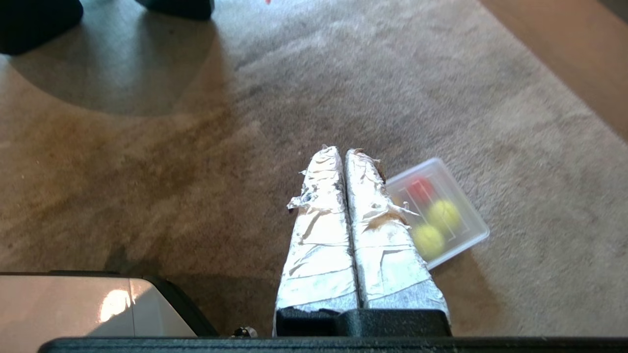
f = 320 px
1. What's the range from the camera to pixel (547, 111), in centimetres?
78.5
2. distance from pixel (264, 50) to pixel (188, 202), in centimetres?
44.1
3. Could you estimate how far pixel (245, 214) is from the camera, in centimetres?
68.2
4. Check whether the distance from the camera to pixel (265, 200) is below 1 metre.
Yes.
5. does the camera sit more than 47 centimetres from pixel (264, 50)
Yes.
